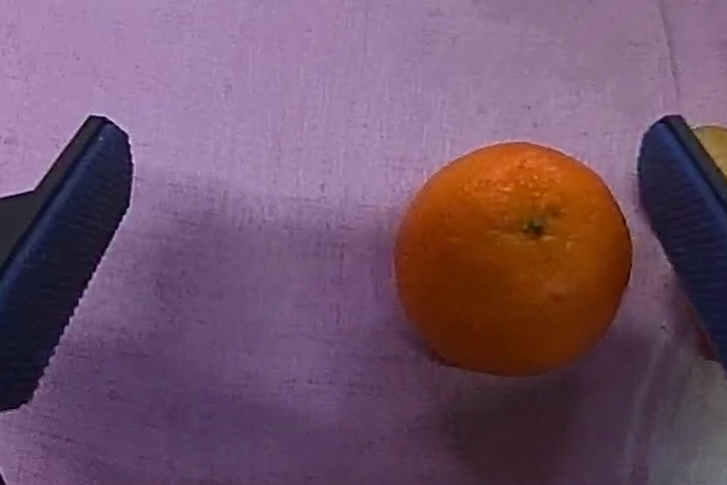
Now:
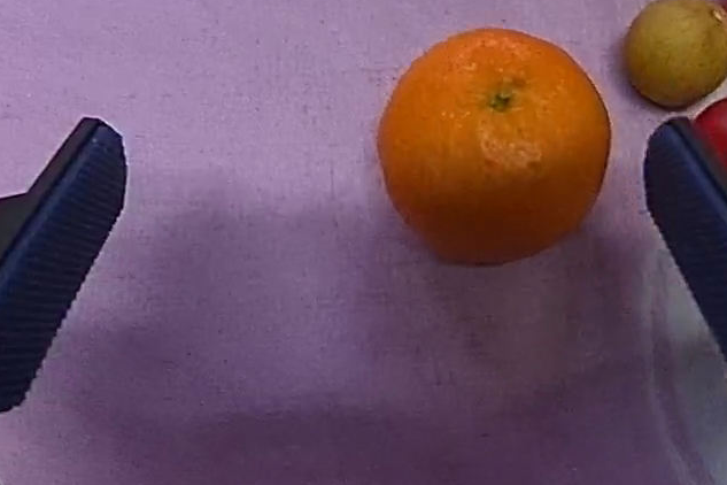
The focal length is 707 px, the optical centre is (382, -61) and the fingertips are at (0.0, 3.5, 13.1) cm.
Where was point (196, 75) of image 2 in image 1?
[211, 131]
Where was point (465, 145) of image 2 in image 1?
[491, 267]
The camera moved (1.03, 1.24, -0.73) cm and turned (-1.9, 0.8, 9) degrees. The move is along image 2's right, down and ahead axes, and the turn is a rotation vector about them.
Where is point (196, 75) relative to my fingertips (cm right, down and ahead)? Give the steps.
Same point in image 1: (211, 131)
Lens distortion: too large to triangulate
Depth by eye: about 16.1 cm
Right of the camera: about -4.4 cm
Down from the camera: about 3.2 cm
From the fingertips = (right, down, depth) - fingertips = (-4.4, 3.2, 16.1) - (0.0, 3.5, 13.1) = (-4.4, -0.3, 3.0) cm
Would closing now pinch that exact spot? no
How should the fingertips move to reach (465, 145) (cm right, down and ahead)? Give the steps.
Same point in image 1: (491, 267)
Lens distortion: too large to triangulate
Depth by eye: about 11.7 cm
Right of the camera = (x - centre x) * depth / focal length = (465 - 382) * 11.7 / 707 = 1.4 cm
Down from the camera = (y - centre y) * depth / focal length = (145 - (-61)) * 11.7 / 707 = 3.4 cm
From the fingertips = (right, down, depth) - fingertips = (1.4, 3.4, 11.7) - (0.0, 3.5, 13.1) = (1.4, -0.1, -1.4) cm
Would closing now pinch that exact spot? yes
